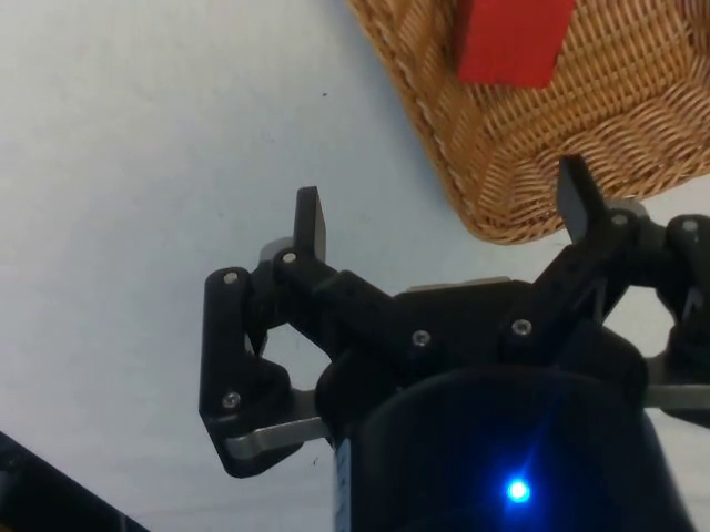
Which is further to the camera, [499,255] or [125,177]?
[499,255]

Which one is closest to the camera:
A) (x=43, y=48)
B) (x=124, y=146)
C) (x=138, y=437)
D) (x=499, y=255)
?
(x=43, y=48)

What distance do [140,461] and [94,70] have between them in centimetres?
41.6

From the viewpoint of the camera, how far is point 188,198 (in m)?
0.48

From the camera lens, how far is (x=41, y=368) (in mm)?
592

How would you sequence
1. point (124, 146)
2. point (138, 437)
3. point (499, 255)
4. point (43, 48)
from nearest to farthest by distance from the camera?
point (43, 48) < point (124, 146) < point (499, 255) < point (138, 437)

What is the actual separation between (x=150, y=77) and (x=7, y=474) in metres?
0.49

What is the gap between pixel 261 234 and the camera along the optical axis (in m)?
0.50

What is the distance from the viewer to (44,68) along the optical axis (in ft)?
1.36

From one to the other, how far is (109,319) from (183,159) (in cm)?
17.2

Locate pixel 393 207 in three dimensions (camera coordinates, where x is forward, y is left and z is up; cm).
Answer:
(48.9, -2.6, 5.1)

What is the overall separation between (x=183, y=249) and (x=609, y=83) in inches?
12.43

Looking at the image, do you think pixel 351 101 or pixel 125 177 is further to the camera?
pixel 125 177

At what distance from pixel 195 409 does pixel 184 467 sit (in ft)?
0.32

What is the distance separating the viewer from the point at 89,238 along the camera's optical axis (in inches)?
19.71

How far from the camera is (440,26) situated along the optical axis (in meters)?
0.39

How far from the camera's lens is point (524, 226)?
0.43 metres

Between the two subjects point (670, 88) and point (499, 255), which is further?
point (499, 255)

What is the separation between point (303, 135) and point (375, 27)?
11.9 cm

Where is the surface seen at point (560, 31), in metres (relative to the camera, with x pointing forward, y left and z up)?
(0.338, -0.101, 0.123)

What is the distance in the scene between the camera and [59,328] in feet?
1.84

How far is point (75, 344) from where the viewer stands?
0.57 meters

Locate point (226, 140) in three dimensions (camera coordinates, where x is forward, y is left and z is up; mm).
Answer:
(449, 87, 92)
